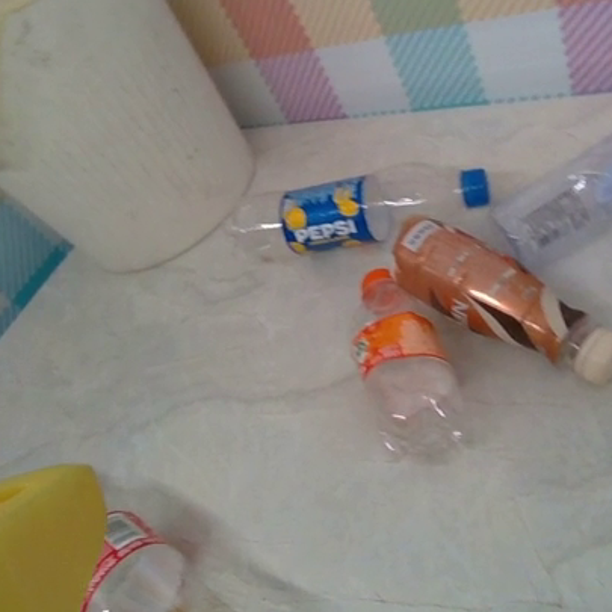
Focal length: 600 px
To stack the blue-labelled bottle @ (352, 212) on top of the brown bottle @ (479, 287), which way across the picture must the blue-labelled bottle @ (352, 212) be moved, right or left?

right

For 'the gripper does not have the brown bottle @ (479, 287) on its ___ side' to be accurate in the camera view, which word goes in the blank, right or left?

left

